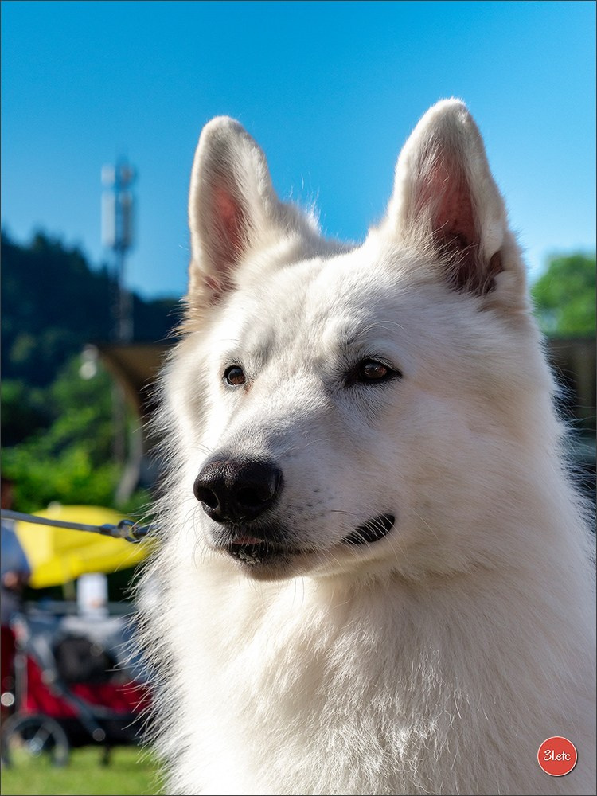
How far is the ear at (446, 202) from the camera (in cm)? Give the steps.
Endpoints: (441, 100), (511, 306)
True span ~ 11.8 cm
Span in pixels = sqrt((511 - 441)**2 + (306 - 100)**2) = 218 px
Focal length ~ 3220 px
Distance from the camera = focal length * true span / span in pixels = 3220 * 11.8 / 218 = 174.3 cm
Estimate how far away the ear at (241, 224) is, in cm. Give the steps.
Endpoints: (216, 116), (214, 304)
True span ~ 10.4 cm
Span in pixels = sqrt((216 - 214)**2 + (304 - 116)**2) = 188 px
Distance from the camera = focal length * true span / span in pixels = 3220 * 10.4 / 188 = 178.1 cm
